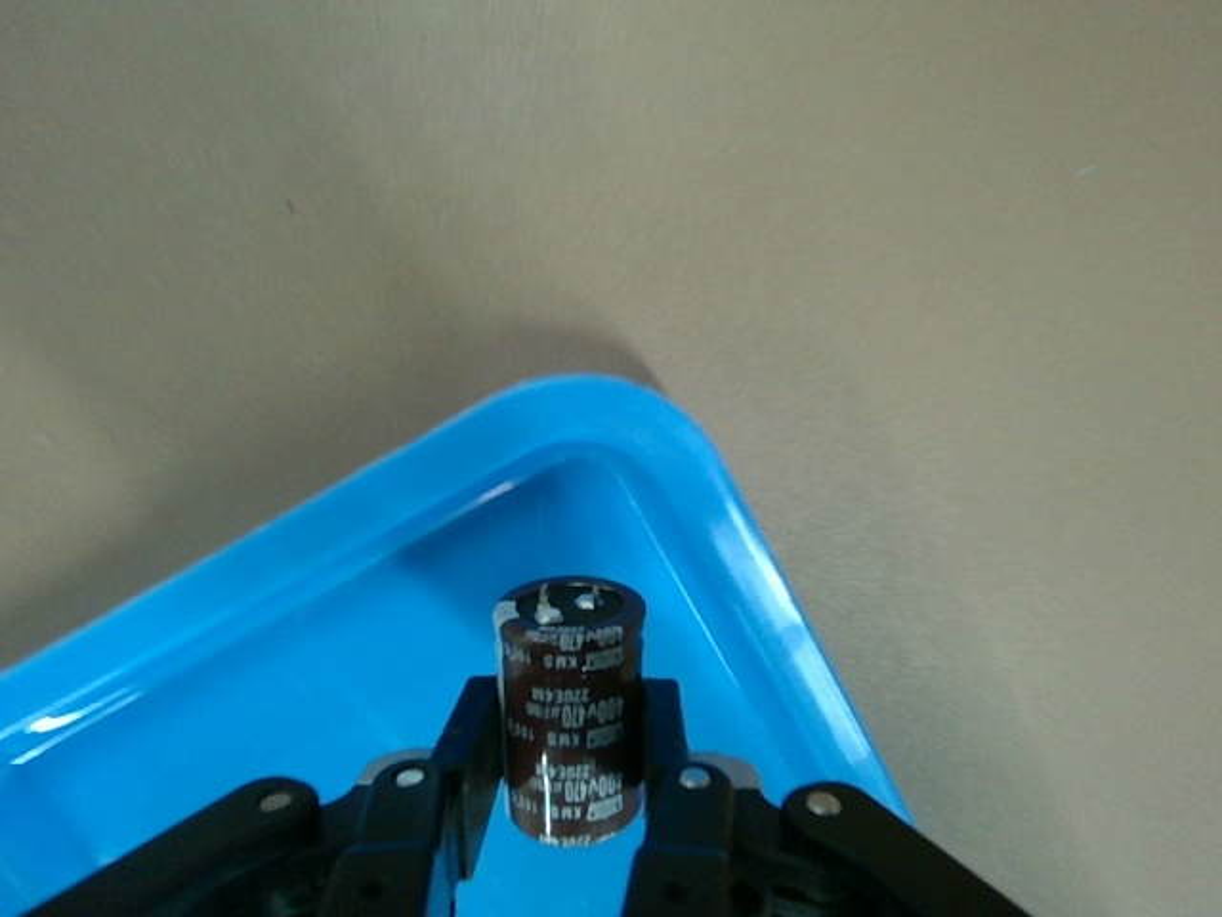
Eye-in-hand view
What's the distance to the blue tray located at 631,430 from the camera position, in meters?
approx. 0.161 m

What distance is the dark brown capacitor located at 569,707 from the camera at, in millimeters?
approx. 139 mm

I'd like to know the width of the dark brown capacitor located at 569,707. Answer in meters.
approx. 0.028 m

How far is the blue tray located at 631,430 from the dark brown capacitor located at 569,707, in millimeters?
approx. 59 mm

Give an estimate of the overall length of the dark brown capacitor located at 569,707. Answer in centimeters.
approx. 5.3 cm

